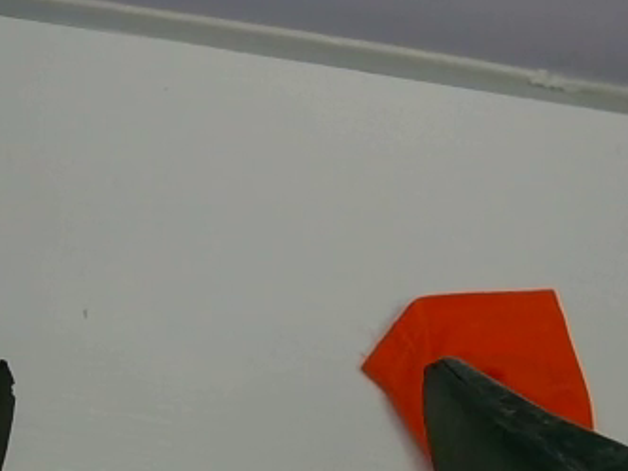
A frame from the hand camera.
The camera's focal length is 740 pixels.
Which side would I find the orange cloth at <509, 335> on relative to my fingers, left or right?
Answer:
Right.
